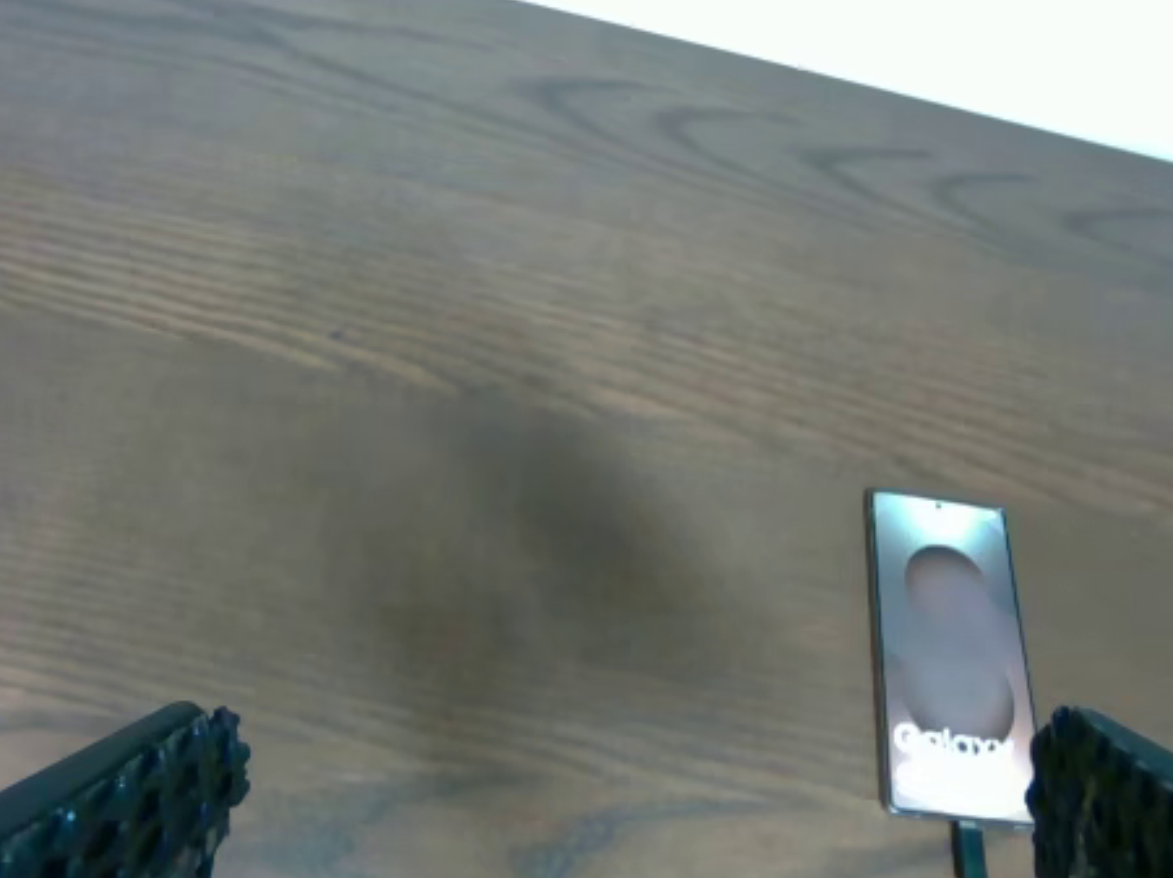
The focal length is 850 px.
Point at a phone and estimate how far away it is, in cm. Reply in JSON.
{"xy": [952, 676], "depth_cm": 40.4}
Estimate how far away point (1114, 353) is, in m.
0.55
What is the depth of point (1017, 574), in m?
0.45
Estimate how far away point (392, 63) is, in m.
0.55
